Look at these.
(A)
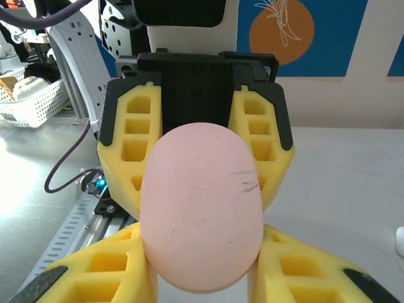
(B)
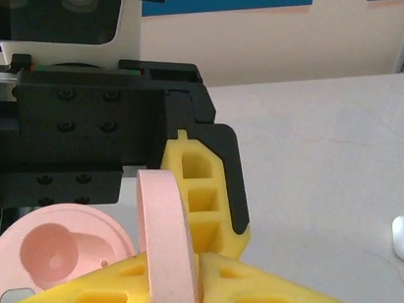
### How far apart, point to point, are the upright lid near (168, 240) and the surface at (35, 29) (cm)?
about 7.4 centimeters

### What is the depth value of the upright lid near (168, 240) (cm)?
about 7.3 centimeters

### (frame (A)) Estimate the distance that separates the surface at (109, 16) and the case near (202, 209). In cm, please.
about 24.1 centimeters

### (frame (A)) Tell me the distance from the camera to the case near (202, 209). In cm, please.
about 7.7 centimeters

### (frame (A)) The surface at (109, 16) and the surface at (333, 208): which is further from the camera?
the surface at (333, 208)

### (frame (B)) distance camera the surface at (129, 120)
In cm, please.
about 14.7 centimeters

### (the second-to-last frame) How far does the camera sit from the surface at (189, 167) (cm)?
about 8.5 centimeters

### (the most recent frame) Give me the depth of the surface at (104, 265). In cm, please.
about 10.3 centimeters

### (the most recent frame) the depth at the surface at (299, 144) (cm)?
about 61.0 centimeters

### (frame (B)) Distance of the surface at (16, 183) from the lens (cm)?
about 14.4 centimeters

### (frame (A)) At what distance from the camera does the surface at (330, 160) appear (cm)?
about 58.3 centimeters

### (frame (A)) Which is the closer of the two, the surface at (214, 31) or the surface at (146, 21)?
the surface at (146, 21)

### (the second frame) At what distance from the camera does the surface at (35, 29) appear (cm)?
about 10.6 centimeters

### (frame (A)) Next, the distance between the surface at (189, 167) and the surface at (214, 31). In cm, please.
about 9.2 centimeters

